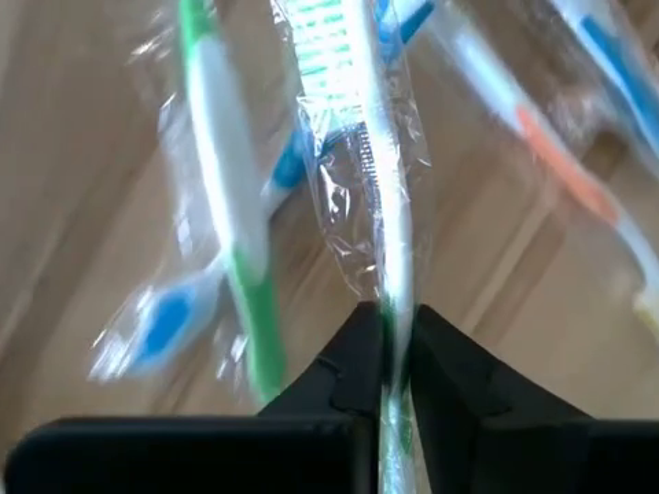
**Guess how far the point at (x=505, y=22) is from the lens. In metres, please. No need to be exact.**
Around 0.12 m.

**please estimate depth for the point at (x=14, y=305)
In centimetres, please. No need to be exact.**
The point at (x=14, y=305) sits about 12 cm away.

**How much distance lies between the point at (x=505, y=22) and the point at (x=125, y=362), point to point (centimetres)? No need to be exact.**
Somewhere around 14 cm.

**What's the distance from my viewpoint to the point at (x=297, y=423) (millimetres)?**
Around 35 mm.

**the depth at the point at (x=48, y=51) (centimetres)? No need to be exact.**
About 11 cm from the camera.

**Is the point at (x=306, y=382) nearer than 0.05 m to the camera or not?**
nope

